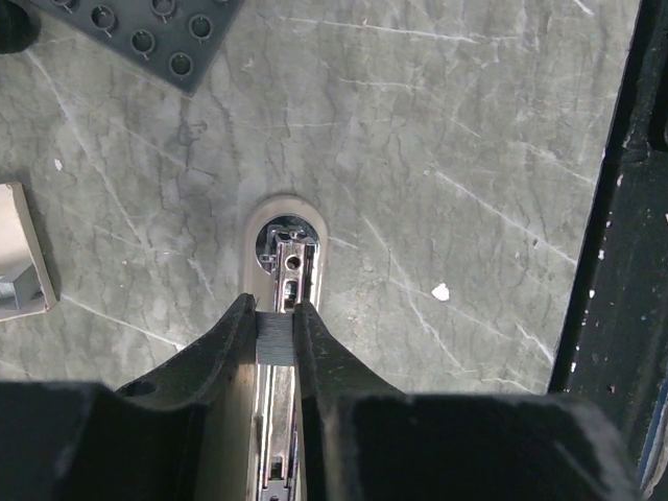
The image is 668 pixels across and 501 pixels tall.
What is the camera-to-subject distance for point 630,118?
23.3 cm

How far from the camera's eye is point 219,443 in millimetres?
68

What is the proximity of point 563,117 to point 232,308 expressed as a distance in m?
0.187

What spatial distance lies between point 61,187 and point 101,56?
0.181ft

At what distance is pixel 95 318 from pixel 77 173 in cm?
6.3

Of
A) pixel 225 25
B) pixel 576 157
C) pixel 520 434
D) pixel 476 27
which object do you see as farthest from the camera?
pixel 576 157

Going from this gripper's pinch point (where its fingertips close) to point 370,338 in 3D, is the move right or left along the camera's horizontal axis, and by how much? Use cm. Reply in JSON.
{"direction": "right", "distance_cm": 3.6}

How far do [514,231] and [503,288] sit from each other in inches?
1.15

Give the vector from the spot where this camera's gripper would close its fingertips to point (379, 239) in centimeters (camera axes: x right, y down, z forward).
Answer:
(3.9, -2.3, 6.6)

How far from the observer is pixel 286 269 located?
178 millimetres

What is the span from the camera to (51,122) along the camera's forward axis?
0.564ft

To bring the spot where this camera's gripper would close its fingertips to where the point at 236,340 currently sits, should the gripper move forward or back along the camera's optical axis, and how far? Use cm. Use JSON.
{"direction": "back", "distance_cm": 4.7}

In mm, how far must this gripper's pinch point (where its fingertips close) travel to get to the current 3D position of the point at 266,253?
48

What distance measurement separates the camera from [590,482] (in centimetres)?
3.2

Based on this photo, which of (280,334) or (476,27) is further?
(476,27)

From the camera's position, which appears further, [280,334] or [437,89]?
[437,89]

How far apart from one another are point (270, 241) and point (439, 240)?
83 mm

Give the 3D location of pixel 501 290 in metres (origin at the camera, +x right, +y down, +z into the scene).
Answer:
(0.084, 0.020, 0.234)

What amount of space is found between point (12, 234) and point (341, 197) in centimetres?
14.1

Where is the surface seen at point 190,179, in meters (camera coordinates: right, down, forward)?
(-0.062, -0.031, 0.189)

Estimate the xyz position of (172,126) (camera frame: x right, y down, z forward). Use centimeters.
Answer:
(-6.8, -5.2, 18.3)

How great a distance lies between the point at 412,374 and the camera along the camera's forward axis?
0.231 meters

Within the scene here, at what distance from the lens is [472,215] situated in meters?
0.223

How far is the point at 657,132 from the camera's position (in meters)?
0.232

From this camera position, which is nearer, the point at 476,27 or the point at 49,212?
the point at 49,212

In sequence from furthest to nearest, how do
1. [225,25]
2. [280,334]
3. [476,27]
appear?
[476,27]
[225,25]
[280,334]

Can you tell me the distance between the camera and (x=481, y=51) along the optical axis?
20.9cm
